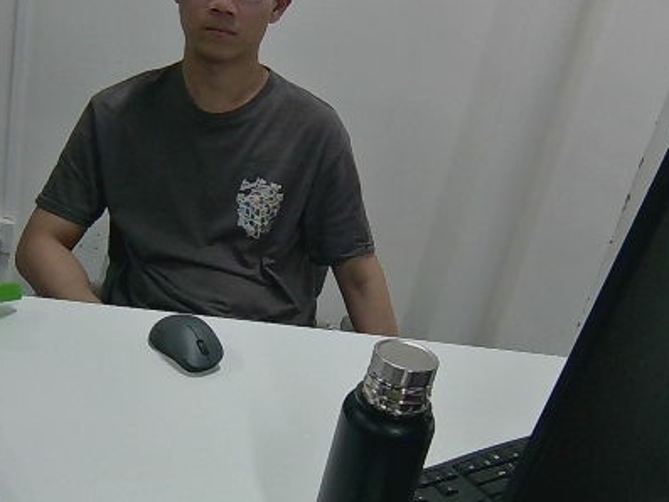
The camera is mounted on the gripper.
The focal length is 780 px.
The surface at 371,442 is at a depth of 0.54 m.
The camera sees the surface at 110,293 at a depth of 1.37 m.
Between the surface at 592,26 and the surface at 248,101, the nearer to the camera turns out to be the surface at 248,101.
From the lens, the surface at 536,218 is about 2.08 m away.
